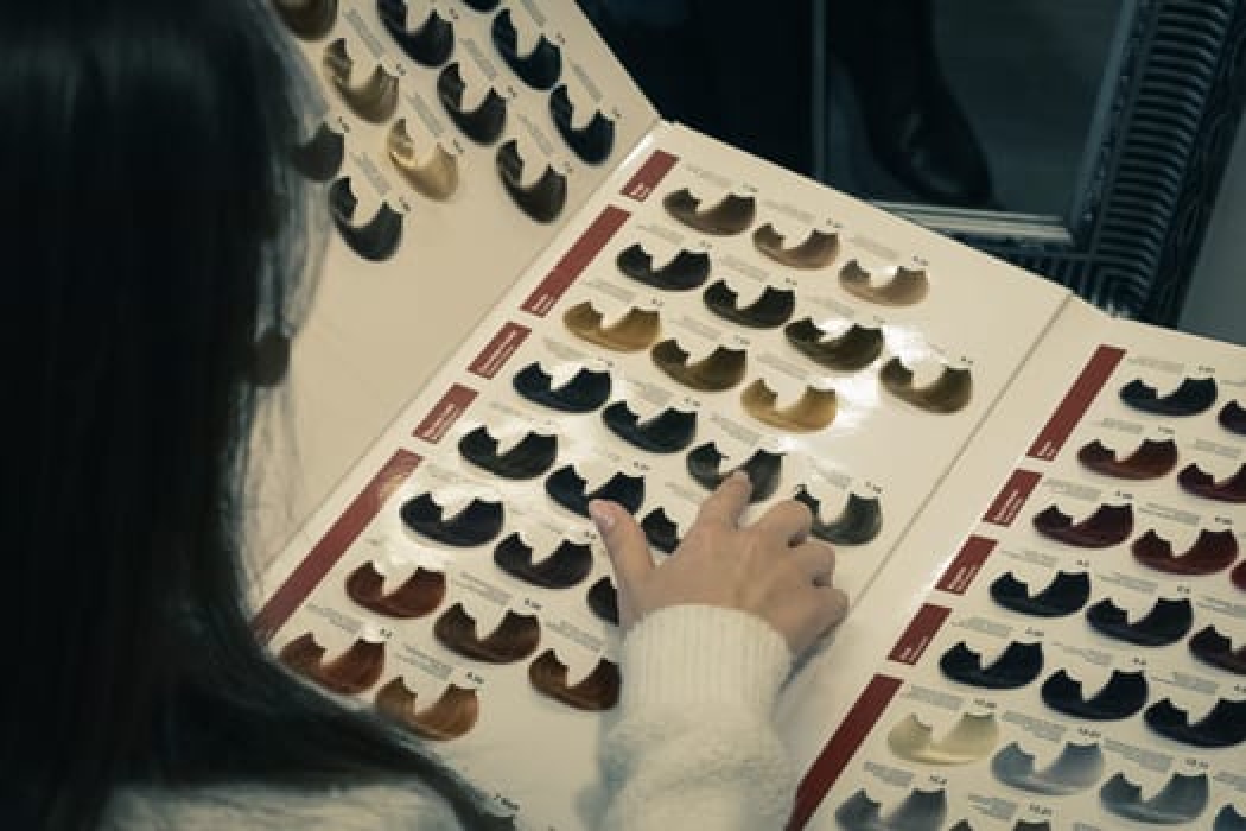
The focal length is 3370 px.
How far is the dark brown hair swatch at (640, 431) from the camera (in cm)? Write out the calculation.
Edge pixels: (602, 418), (695, 432)
True size ≈ 2.9 cm
Size in pixels = √((695 − 602)² + (432 − 418)²) = 94 px
Distance = focal length × true size / size in pixels = 3370 × 2.9 / 94 = 104.0 cm
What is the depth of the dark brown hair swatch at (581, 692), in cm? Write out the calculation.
Edge pixels: (528, 673), (619, 688)
True size ≈ 2.7 cm
Size in pixels = √((619 − 528)² + (688 − 673)²) = 92 px
Distance = focal length × true size / size in pixels = 3370 × 2.7 / 92 = 98.9 cm
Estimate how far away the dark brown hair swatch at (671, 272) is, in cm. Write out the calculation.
Edge pixels: (616, 263), (709, 273)
True size ≈ 3.0 cm
Size in pixels = √((709 − 616)² + (273 − 263)²) = 94 px
Distance = focal length × true size / size in pixels = 3370 × 3.0 / 94 = 107.6 cm
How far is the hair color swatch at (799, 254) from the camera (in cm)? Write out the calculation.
Edge pixels: (753, 240), (838, 250)
True size ≈ 2.8 cm
Size in pixels = √((838 − 753)² + (250 − 240)²) = 86 px
Distance = focal length × true size / size in pixels = 3370 × 2.8 / 86 = 109.7 cm
